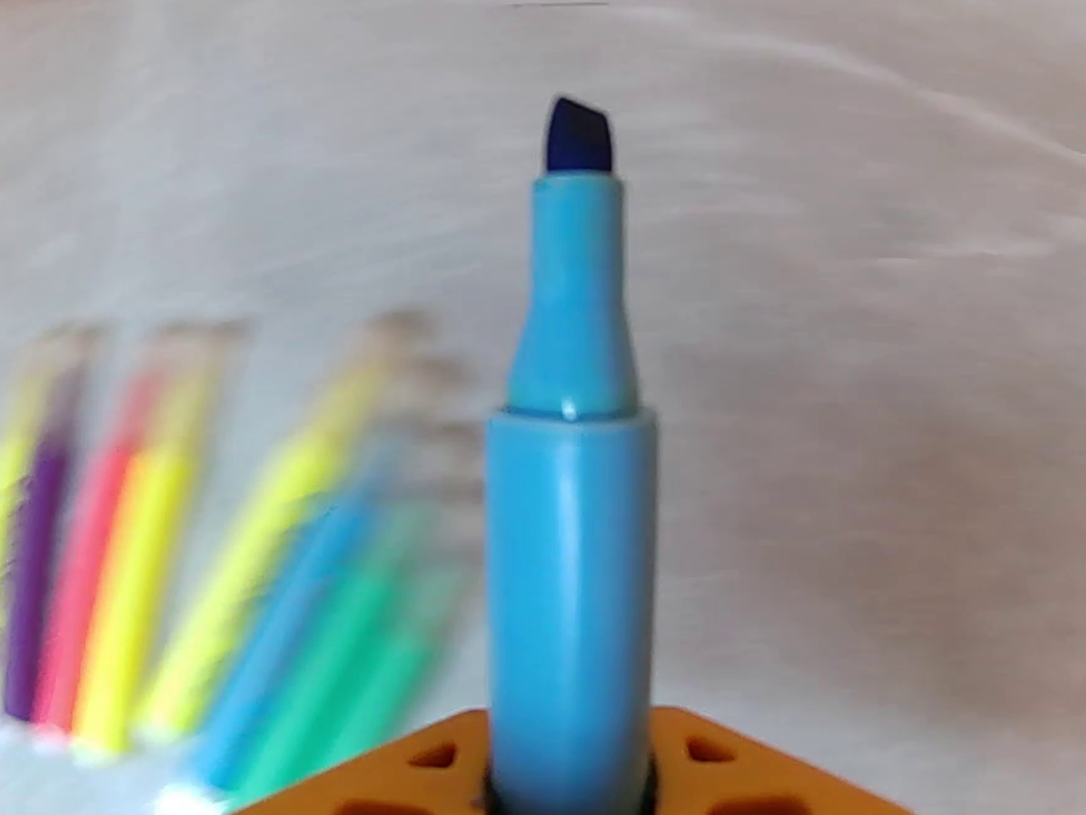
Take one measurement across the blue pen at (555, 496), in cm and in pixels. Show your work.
Actual size ≈ 1.3 cm
Edges: (487, 496), (655, 496)
Apparent size = 655 - 487 = 168 px
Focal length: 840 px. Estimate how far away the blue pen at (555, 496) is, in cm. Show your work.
Depth = focal length * actual size / apparent size = 840 * 1.3 / 168 = 6.5 cm
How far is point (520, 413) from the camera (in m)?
0.062
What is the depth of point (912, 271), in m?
0.208
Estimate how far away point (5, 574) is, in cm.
20.3
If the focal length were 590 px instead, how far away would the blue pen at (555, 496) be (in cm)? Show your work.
Depth = focal length * actual size / apparent size = 590 * 1.3 / 168 = 4.6 cm
